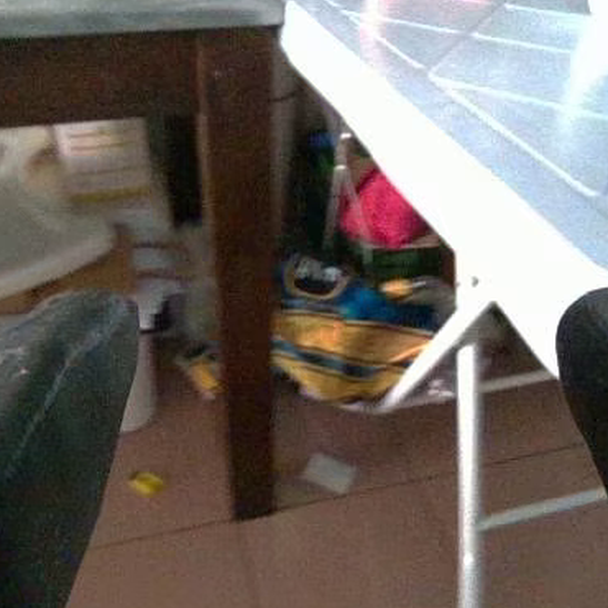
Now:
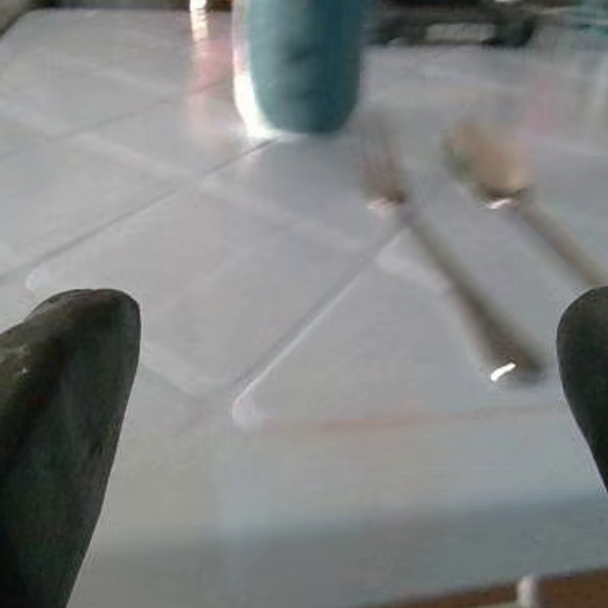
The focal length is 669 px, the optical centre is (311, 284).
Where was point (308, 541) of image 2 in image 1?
out of view
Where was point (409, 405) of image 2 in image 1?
out of view
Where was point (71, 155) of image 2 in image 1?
[497, 49]
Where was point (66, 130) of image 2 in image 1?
[456, 32]
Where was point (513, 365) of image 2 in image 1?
out of view
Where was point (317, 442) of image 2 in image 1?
out of view
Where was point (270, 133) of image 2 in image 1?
out of view
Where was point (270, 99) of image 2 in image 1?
out of view
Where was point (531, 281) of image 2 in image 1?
out of view
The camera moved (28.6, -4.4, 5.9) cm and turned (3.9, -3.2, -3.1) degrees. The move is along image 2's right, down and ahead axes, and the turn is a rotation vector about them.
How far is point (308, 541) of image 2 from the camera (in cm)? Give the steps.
In image 1: out of view, so can't triangulate
Depth: about 16.8 cm
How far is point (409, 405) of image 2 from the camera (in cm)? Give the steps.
In image 1: out of view, so can't triangulate
Depth: about 20.5 cm
